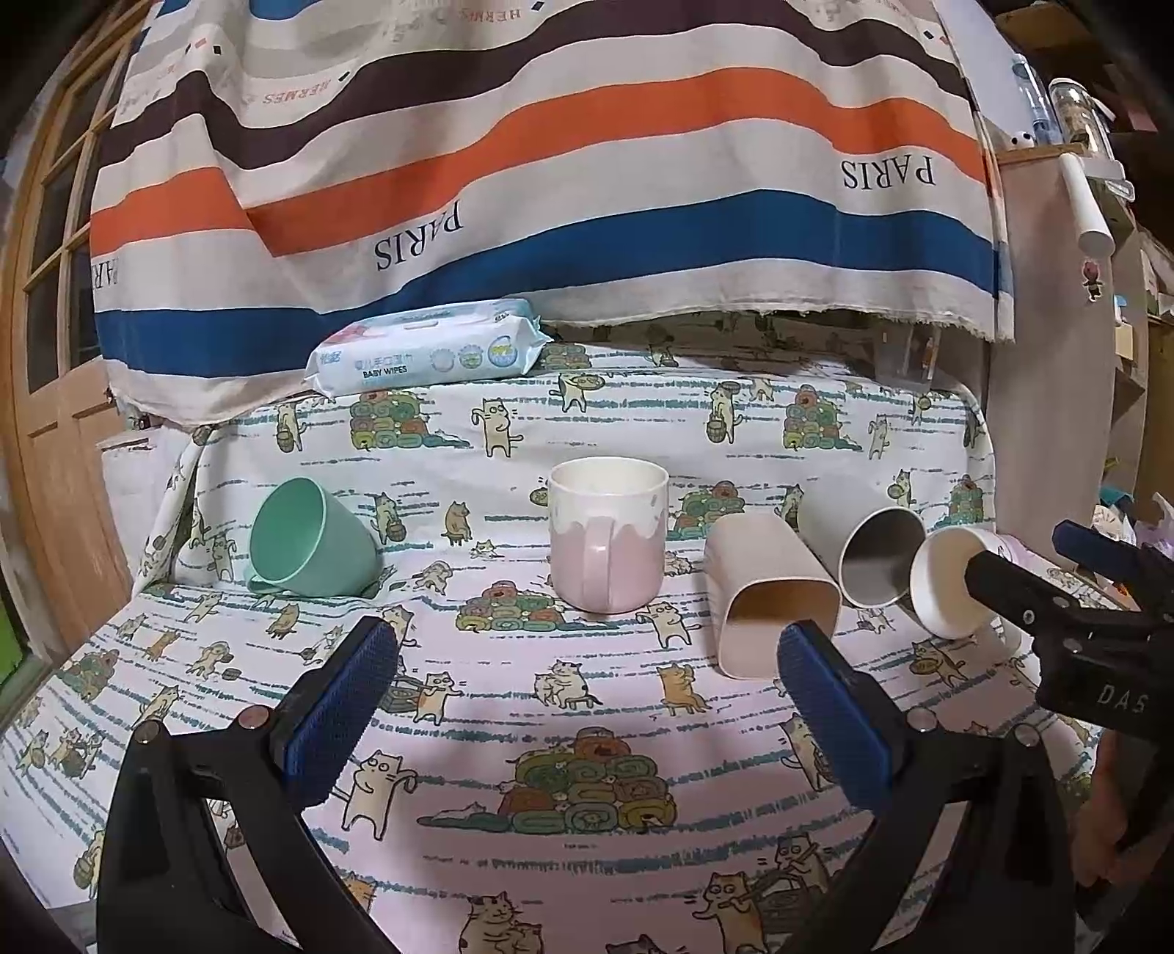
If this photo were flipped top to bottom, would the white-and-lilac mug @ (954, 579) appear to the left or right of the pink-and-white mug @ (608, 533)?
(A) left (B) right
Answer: (B)
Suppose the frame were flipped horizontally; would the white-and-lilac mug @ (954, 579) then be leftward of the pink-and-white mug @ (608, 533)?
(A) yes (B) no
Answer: (A)
